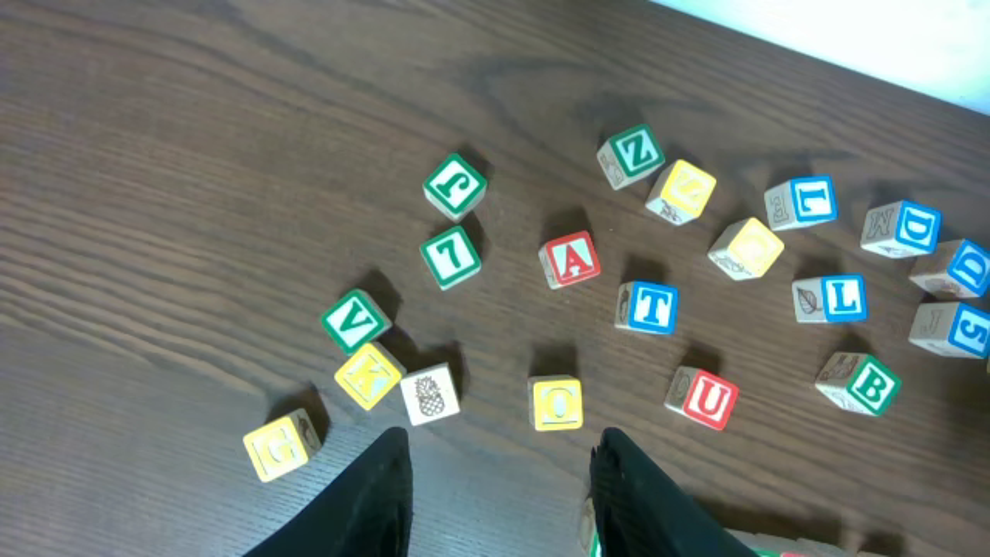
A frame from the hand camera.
Query: Which direction, left or right in the image, do you nudge the yellow-faced cube @ (368, 373) to move it nearer the yellow cube @ (686, 184)?
Result: right
Query: Turn the image upside down: which of the yellow cube @ (686, 184) or the yellow-faced cube @ (368, 373) would now appear lower?
Result: the yellow cube
Query: From the camera's view, which side of the yellow-faced cube @ (368, 373) should you push, left or right, to slide it away from the yellow cube @ (686, 184)?
Result: right
